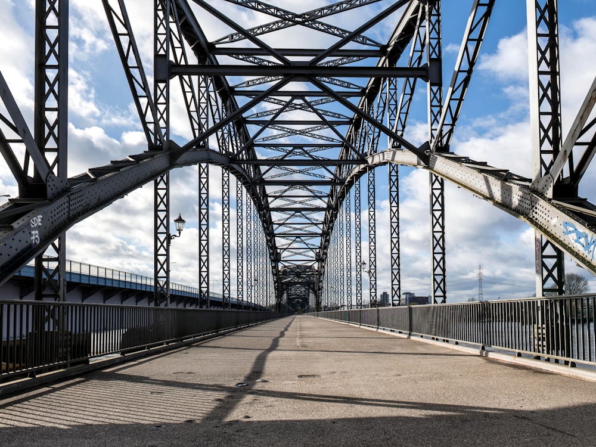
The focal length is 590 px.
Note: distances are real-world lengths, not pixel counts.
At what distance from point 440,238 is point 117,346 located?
12.5m

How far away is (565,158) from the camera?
1034 cm

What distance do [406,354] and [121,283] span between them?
3149 centimetres

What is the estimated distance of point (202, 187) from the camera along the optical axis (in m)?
29.7

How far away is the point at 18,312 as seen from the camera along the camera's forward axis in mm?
8336

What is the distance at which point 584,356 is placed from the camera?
835cm

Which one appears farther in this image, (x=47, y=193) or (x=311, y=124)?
(x=311, y=124)

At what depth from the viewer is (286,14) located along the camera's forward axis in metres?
22.8

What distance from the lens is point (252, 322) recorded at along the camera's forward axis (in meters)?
43.4

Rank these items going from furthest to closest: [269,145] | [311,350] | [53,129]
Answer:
[269,145] → [311,350] → [53,129]

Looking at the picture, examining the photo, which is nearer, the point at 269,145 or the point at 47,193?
the point at 47,193

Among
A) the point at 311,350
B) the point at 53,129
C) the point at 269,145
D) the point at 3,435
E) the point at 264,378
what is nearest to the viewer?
the point at 3,435

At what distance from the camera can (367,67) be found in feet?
68.8

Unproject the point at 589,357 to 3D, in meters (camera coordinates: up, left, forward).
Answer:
(-1.88, -4.09, 8.29)

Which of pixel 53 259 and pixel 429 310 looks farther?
pixel 429 310

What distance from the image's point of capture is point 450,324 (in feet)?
49.6

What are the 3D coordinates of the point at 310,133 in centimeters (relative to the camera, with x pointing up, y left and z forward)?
(628, -86, 4141)

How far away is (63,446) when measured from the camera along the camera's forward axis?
4.80 m

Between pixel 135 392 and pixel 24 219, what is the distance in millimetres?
3351

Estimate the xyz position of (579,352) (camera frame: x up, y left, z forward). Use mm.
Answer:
(-1898, -4134, 8695)

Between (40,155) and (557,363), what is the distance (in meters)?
9.04

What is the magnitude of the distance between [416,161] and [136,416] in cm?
1493

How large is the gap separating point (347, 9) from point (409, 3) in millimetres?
3477
